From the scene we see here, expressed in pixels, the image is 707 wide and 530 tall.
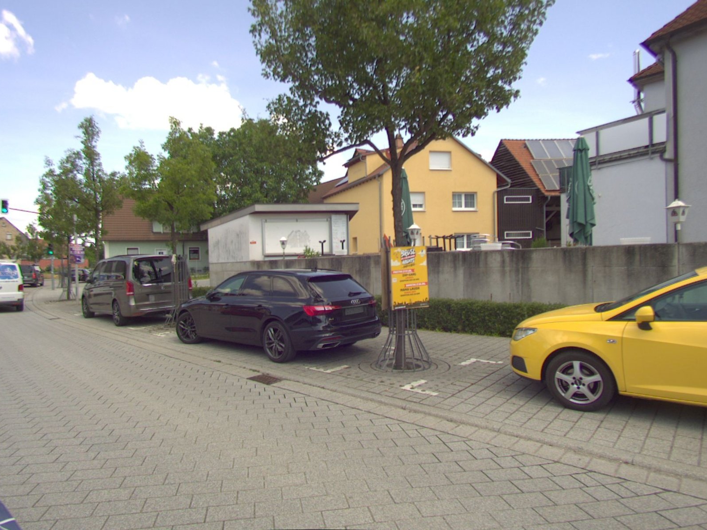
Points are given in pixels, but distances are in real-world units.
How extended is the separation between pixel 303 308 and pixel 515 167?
104ft

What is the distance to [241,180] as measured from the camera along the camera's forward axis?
39373mm

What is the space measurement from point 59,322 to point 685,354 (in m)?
15.8

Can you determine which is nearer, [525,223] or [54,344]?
[54,344]

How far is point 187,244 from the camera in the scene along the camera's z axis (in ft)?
152

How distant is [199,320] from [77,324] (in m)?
7.00

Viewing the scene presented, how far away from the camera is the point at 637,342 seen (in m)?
4.20

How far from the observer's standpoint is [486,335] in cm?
894

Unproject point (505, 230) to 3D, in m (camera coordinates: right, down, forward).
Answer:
(10.74, -2.40, 32.20)

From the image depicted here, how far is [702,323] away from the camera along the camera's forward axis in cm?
398

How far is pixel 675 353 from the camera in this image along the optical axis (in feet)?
13.3

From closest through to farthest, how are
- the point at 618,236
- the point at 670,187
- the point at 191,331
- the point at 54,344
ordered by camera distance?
the point at 191,331, the point at 54,344, the point at 670,187, the point at 618,236

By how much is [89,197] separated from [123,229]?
3267 centimetres

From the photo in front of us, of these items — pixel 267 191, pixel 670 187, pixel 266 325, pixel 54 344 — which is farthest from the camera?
pixel 267 191

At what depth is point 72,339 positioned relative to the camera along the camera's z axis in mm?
9897

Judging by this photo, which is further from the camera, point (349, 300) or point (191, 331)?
point (191, 331)

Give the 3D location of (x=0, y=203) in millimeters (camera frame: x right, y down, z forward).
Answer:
(-24546, -4171, 28866)

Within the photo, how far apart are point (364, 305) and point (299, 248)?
9.00 m

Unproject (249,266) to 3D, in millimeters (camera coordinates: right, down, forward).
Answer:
(-3676, 34, 15394)

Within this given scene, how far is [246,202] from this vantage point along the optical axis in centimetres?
3830

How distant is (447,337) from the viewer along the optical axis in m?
8.79

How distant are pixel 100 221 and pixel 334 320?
13333mm

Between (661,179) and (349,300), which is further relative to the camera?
(661,179)
